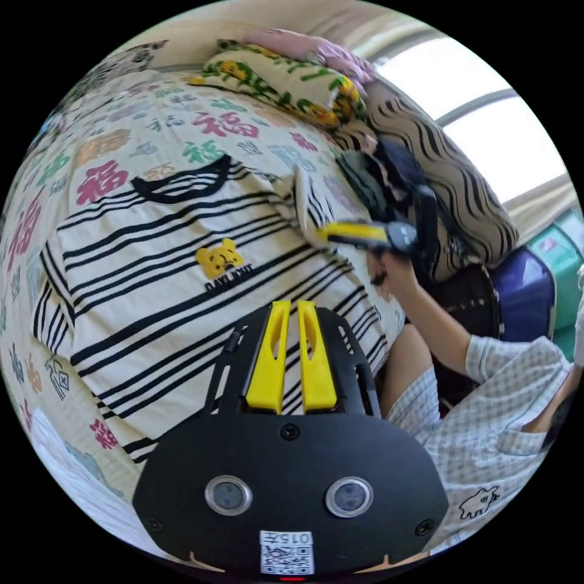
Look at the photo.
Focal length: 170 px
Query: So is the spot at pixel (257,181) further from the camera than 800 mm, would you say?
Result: nope
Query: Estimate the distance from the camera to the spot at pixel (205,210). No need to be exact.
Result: 259 mm
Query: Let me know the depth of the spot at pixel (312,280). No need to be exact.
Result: 353 mm
